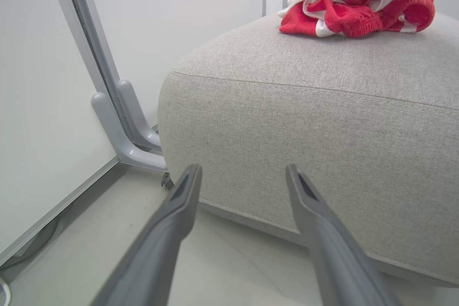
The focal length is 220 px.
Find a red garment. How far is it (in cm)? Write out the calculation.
Location: (321, 18)
Opposite edges: (282, 18), (432, 18)
Apparent size = 432 - 282 = 150 px
True size ≈ 19.5 cm
Depth = focal length * true size / apparent size = 220 * 19.5 / 150 = 28.6 cm
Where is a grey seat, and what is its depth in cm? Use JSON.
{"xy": [399, 111], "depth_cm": 20.8}
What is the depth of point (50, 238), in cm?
46.4
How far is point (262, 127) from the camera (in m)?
0.26
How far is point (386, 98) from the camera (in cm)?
21.2
